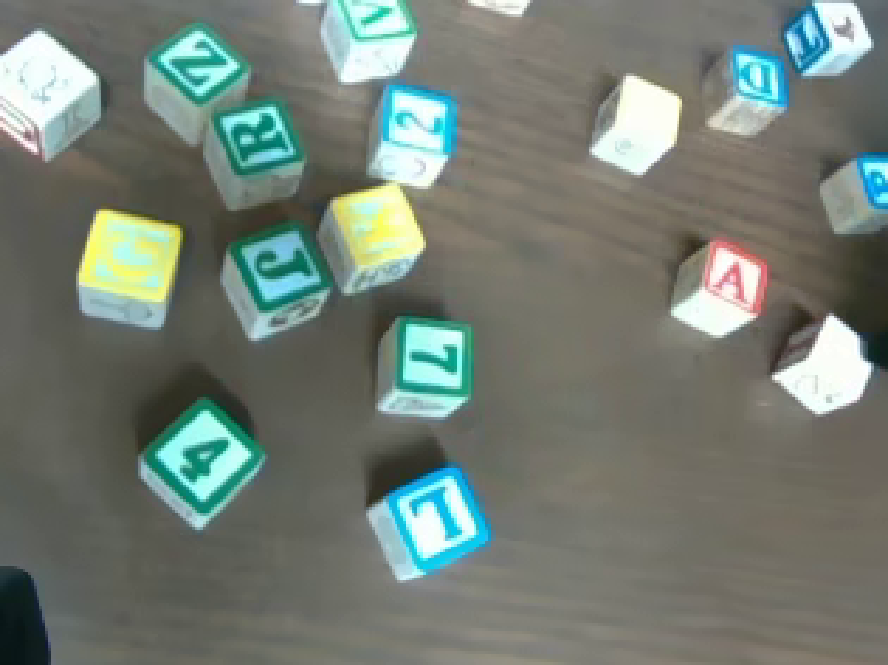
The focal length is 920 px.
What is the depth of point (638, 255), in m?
0.435
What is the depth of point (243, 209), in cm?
37.6
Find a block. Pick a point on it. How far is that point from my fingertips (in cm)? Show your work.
Where the fingertips would meet: at (471, 624), depth ≈ 9.5 cm
Block: at (38, 85), depth ≈ 33.3 cm
Ahead = object depth − fingertip depth = 33.3 − 9.5 = 23.8 cm
Right of the fingertips ≈ -16.1 cm
Down from the fingertips ≈ -11.2 cm
Distance = √(ahead² + right² + down²) = √(23.8² + (-16.1)² + (-11.2)²) = 30.8 cm
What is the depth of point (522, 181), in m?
0.428
